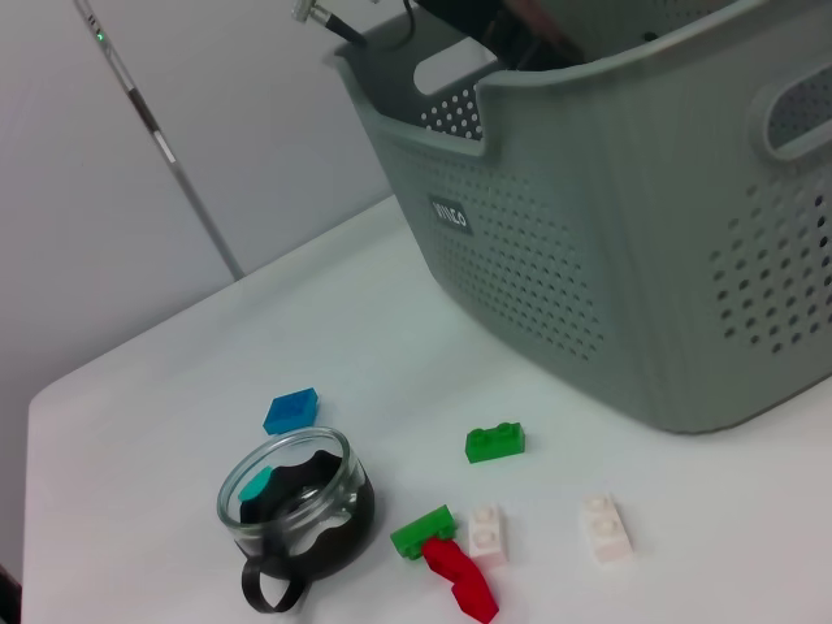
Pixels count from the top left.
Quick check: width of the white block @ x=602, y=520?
about 0.016 metres
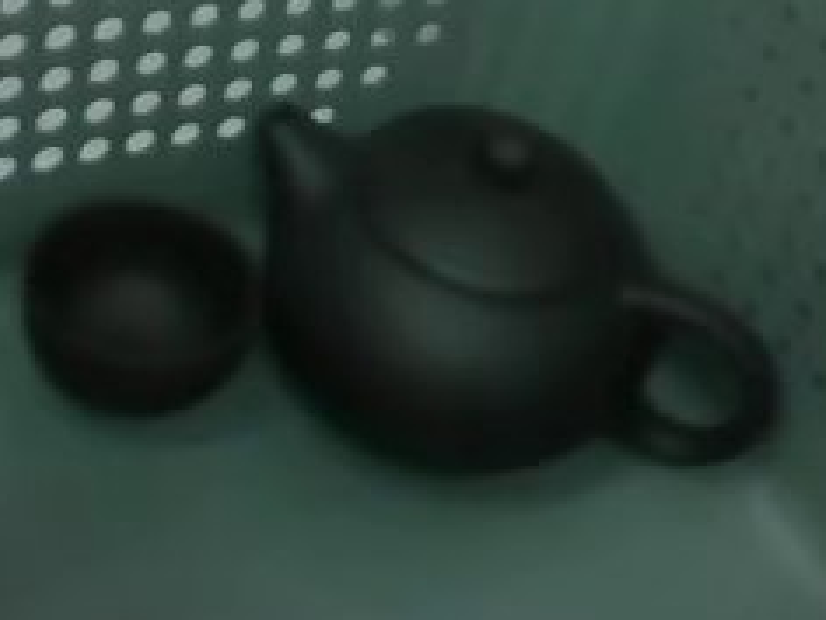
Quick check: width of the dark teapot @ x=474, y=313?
about 0.085 metres
